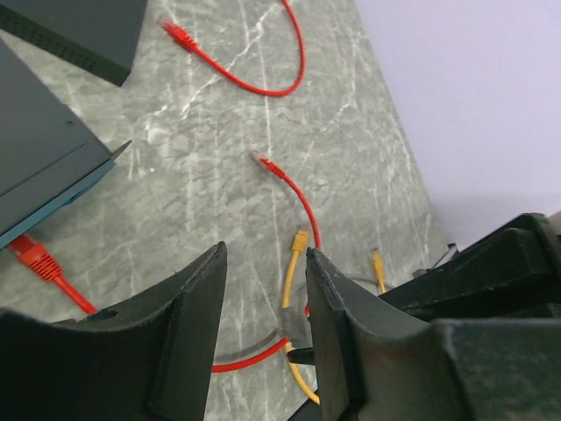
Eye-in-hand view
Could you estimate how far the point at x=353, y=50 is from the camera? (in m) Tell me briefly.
From the viewpoint of this photo, the point at x=353, y=50 is 0.657 metres away.
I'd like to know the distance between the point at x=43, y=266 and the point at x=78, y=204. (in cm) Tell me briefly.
Taking depth into account, the point at x=43, y=266 and the point at x=78, y=204 are 5.7 centimetres apart.
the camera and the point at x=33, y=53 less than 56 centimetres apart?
Yep.
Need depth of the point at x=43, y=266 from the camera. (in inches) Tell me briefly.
Relative to the camera, the point at x=43, y=266 sits at a depth of 7.8 inches.
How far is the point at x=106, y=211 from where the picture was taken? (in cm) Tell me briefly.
The distance between the lens and the point at x=106, y=211 is 25.5 centimetres.
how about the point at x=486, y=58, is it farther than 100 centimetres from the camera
Nope.
